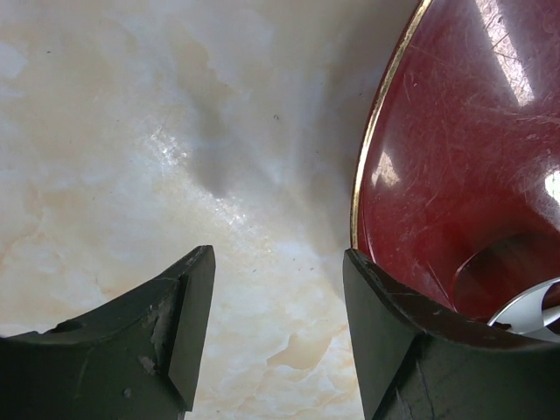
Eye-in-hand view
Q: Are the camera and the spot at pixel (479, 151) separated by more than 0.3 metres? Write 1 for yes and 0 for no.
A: 0
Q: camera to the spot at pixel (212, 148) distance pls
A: 0.155 metres.
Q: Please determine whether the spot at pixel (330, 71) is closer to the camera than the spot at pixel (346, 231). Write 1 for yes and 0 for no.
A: 1
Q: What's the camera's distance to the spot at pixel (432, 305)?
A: 0.089 metres.
